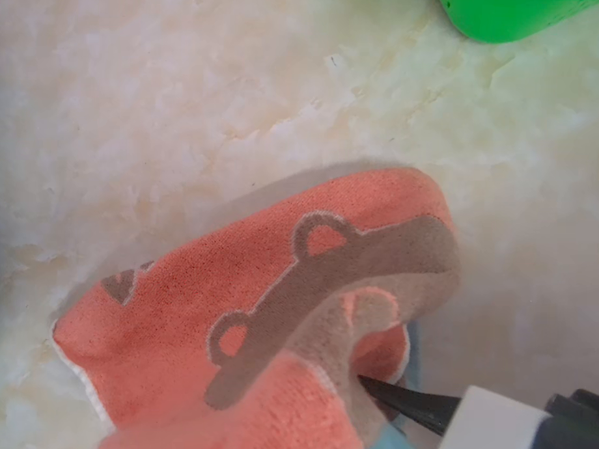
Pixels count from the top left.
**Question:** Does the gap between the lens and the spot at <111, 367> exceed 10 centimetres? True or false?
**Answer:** True.

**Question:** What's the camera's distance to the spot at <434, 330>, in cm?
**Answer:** 30.2 centimetres.

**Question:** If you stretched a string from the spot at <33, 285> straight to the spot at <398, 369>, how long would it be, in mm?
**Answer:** 257 millimetres.

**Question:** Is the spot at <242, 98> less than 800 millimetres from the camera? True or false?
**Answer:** True.

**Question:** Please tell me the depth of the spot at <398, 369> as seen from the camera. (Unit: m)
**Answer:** 0.273 metres.

